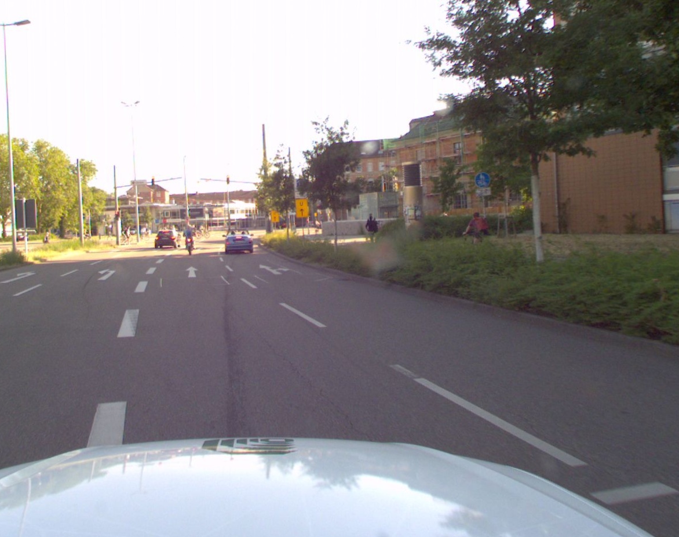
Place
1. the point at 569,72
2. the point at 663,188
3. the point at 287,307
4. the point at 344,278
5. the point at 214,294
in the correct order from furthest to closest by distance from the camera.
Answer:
the point at 663,188 > the point at 344,278 > the point at 214,294 > the point at 287,307 > the point at 569,72

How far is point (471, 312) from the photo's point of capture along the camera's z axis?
33.5ft

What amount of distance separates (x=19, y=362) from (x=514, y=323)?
270 inches

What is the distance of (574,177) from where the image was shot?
30742 millimetres

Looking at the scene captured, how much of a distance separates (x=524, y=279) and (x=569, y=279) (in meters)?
1.26

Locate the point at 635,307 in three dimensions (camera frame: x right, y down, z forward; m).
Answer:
(3.43, 0.42, 7.54)

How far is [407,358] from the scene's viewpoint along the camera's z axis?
6.78 metres

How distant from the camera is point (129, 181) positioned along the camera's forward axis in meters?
47.5

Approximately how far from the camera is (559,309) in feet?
28.3

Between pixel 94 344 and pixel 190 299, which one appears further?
pixel 190 299

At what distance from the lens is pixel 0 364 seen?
19.9 feet

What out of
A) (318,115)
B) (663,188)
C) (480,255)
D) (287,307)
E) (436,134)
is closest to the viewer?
(287,307)

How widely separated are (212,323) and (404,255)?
6.25 metres

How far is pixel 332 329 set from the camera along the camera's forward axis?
859cm

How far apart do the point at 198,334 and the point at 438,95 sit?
19.7 feet

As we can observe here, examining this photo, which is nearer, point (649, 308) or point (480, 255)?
point (649, 308)

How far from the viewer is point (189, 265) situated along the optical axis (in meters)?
23.2

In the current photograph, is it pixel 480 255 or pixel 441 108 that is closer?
pixel 441 108

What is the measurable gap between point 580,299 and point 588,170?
2404 cm

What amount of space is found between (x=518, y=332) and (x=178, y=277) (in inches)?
465

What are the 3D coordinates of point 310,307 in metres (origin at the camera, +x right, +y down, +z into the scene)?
(-0.64, 0.72, 10.95)

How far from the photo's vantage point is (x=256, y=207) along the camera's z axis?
4310 centimetres

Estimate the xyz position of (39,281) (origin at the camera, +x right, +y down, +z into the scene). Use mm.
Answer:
(-9570, 444, 16572)
